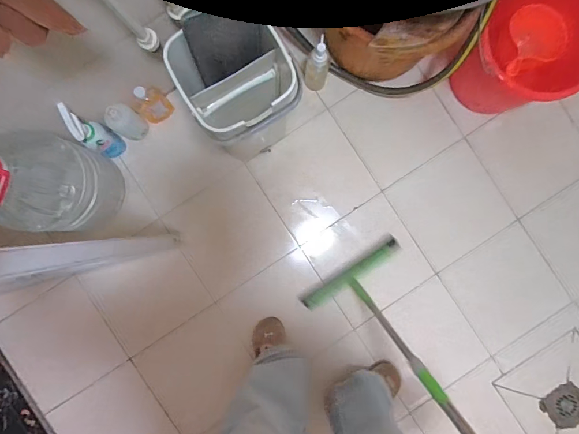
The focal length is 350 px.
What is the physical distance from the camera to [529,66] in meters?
0.95

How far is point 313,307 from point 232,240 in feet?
1.04

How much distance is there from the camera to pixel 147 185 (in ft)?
3.53

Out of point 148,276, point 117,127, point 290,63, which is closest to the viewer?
point 290,63

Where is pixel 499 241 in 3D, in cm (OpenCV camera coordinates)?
(64.2, 7.6, 107.7)

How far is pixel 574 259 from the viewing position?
1.12 meters

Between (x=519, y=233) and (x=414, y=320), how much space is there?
16.52 inches

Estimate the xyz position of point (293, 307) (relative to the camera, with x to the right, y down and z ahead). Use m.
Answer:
(0.012, 0.271, 1.056)

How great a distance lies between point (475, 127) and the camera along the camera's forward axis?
1.05m

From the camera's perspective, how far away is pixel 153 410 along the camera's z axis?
108.2 cm

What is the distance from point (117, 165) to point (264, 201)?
1.450 ft

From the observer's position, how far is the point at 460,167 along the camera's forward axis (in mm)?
1085

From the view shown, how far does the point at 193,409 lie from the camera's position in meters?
1.07

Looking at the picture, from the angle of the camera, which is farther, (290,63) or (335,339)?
(335,339)

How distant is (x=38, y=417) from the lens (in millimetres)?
1036

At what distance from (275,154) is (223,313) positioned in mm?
501

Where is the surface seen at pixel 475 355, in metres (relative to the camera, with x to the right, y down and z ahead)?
(0.562, 0.417, 1.060)

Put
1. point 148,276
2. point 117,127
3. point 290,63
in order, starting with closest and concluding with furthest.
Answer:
point 290,63 → point 117,127 → point 148,276

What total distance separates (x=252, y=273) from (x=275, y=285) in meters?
0.08

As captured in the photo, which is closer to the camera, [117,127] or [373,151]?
[117,127]

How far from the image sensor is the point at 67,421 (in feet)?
3.46

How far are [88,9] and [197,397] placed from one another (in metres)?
1.04

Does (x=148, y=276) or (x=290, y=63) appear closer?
(x=290, y=63)
